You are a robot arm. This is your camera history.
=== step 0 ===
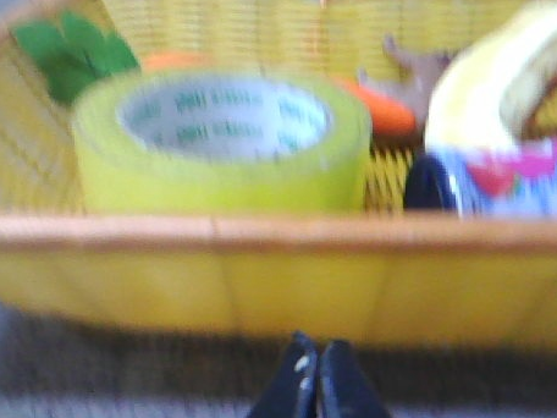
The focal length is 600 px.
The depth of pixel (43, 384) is 19.8 centimetres.
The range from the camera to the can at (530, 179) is 20.8 centimetres.
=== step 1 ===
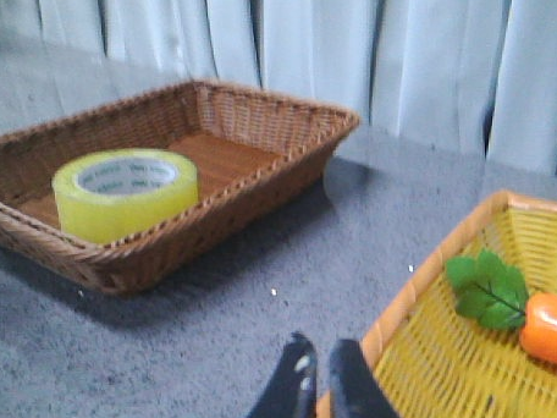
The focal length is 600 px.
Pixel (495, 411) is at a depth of 33.2 centimetres.
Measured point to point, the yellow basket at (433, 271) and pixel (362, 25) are 44.7 centimetres apart.
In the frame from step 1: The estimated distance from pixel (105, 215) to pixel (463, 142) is 42.1 centimetres.
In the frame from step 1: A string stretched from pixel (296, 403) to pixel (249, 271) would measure 39.0 centimetres.
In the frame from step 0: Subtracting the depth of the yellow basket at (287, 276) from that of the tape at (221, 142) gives 11.2 centimetres.
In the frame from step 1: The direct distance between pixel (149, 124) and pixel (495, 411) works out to 47.3 centimetres.
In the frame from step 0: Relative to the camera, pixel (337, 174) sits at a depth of 20.5 centimetres.
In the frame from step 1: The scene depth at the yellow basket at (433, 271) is 36.0 centimetres.
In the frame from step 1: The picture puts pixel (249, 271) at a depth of 47.8 centimetres.
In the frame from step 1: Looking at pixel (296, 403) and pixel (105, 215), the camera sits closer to pixel (296, 403).
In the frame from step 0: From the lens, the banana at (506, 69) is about 29.3 centimetres away.
